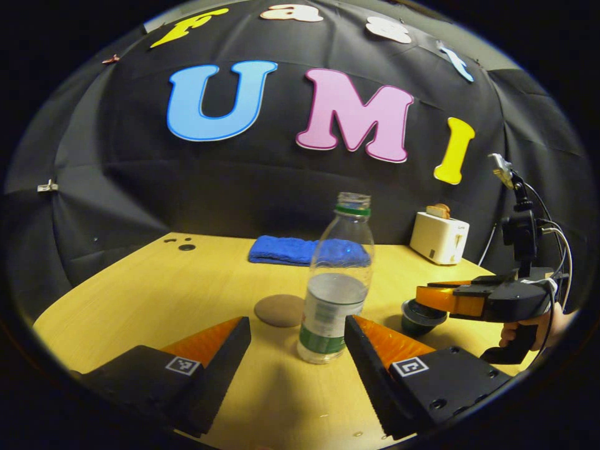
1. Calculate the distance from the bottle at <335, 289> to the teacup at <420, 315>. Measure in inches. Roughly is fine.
7
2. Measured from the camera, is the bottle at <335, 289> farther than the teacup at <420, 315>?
No.
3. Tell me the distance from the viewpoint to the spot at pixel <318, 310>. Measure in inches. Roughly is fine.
7
